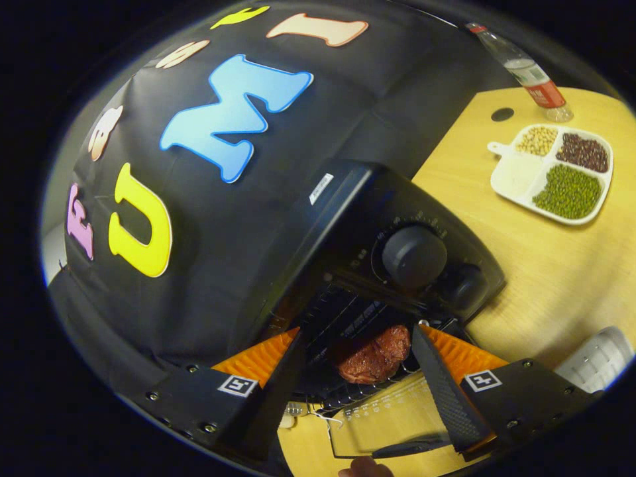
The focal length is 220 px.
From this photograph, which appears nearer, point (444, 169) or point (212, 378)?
point (212, 378)

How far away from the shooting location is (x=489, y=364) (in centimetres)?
6.1

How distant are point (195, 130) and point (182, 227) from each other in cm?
27.4

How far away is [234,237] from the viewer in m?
0.479

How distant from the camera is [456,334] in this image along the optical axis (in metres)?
0.142

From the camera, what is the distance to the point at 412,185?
0.095m

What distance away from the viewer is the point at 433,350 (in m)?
0.089

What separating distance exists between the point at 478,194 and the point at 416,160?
0.671 ft

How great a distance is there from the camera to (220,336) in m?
0.562

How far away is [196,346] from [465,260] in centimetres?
83.7

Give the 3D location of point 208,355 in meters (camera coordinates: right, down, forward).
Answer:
(-0.434, 0.476, 0.595)

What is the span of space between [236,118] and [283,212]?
28.4 centimetres

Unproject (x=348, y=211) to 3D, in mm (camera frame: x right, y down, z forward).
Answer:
(14, -15, 97)

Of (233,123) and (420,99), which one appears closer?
(420,99)

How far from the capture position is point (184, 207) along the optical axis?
44.8 cm

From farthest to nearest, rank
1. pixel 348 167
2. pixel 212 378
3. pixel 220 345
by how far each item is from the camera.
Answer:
pixel 220 345
pixel 348 167
pixel 212 378

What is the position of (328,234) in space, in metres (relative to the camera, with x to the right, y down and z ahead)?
(0.005, -0.002, 0.102)

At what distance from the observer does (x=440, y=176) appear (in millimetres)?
318

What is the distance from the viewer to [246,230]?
474 mm

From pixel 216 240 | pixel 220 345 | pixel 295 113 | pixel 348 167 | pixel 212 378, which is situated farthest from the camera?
pixel 220 345

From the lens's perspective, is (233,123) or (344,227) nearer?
(344,227)

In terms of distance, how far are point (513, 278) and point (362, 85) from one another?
485 mm

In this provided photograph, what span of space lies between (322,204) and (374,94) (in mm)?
412
